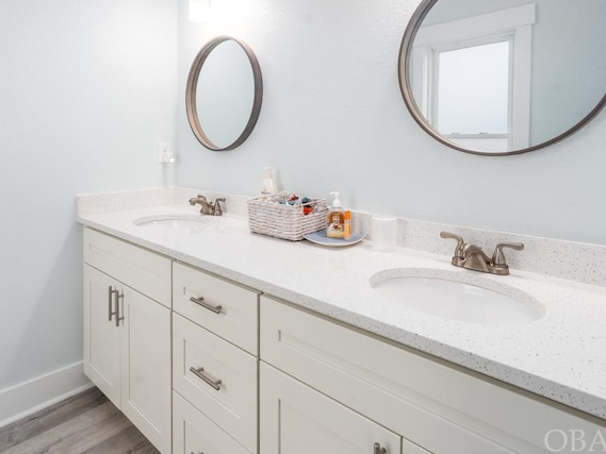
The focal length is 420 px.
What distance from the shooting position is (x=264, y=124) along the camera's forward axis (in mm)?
1846

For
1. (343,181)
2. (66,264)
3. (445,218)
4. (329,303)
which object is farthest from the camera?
(66,264)

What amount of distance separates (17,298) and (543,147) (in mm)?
2092

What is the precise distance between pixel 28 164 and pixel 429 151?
166 centimetres

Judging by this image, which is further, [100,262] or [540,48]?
[100,262]

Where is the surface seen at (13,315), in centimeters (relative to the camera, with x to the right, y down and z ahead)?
(-128, 39, 181)

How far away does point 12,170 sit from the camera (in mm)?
1737

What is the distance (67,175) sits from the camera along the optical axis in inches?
75.2

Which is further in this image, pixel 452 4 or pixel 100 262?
pixel 100 262

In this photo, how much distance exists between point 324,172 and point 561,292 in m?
0.90

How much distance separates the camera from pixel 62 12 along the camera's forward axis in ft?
5.99

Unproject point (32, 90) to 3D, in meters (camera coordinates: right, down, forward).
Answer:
(-1.16, -0.58, 1.76)

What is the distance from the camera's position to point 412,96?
1.35 meters

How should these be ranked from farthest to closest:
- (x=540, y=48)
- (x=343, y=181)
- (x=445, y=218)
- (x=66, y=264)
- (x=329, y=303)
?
(x=66, y=264)
(x=343, y=181)
(x=445, y=218)
(x=540, y=48)
(x=329, y=303)

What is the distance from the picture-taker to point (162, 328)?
1456 millimetres

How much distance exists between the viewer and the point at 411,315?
84 centimetres

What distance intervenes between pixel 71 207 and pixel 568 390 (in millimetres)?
2018

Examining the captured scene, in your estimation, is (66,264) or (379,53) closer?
(379,53)

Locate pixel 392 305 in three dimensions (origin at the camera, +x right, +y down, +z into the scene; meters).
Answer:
(0.19, 0.17, 0.89)

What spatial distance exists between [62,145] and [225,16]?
97 cm

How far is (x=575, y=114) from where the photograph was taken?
1059 mm

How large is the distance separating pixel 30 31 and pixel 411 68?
5.20 ft

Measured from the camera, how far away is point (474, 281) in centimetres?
112
